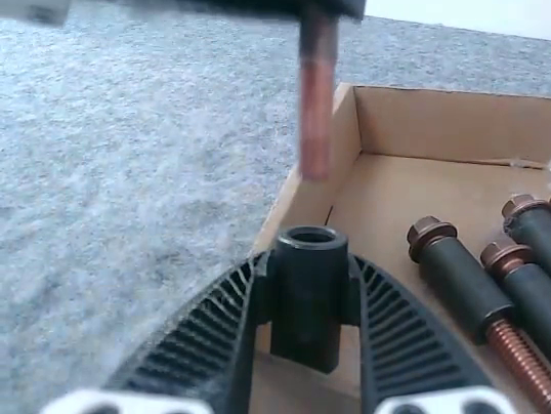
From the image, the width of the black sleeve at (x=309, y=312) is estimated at 2.0 cm.
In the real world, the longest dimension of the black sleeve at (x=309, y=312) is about 3.7 cm.
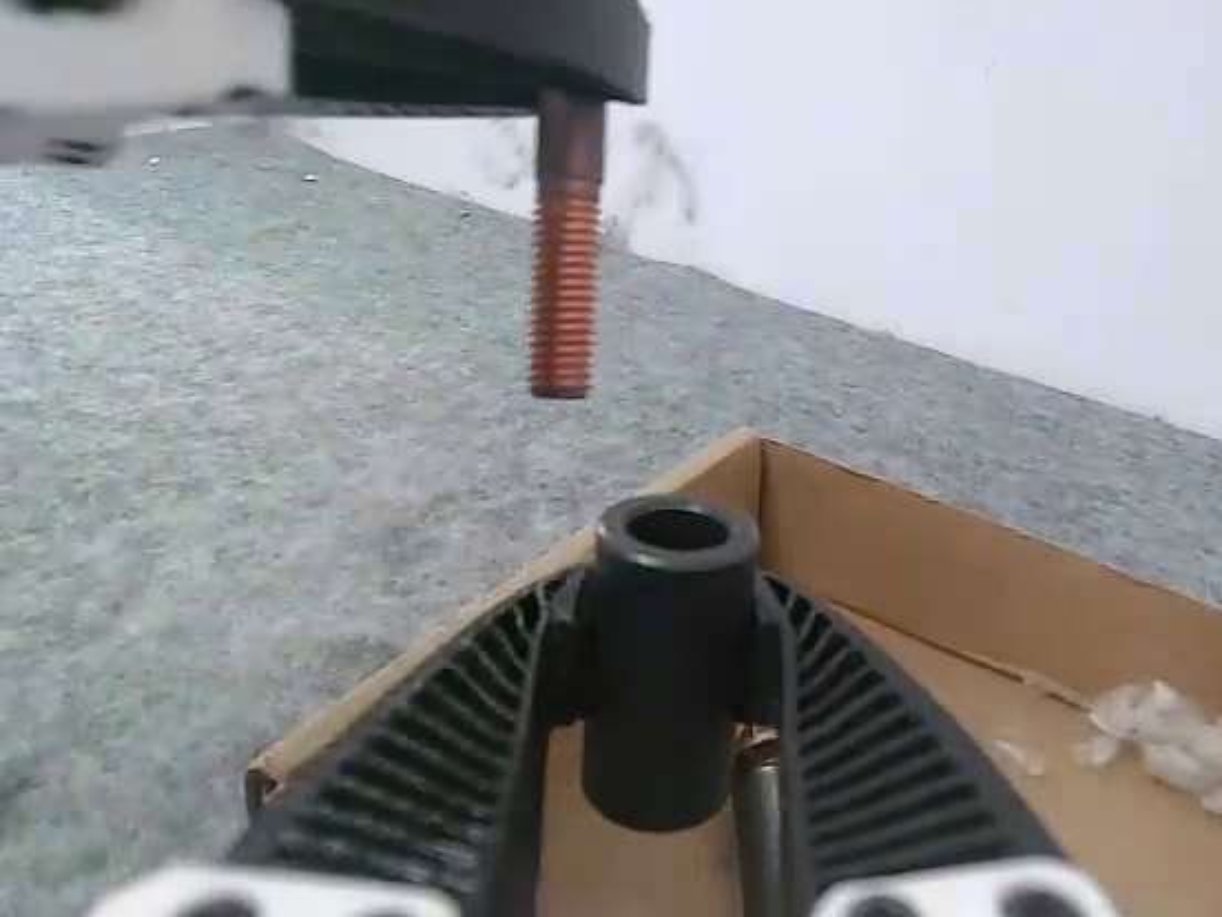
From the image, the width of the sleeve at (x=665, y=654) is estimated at 1.9 cm.
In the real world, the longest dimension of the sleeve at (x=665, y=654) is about 4.0 cm.
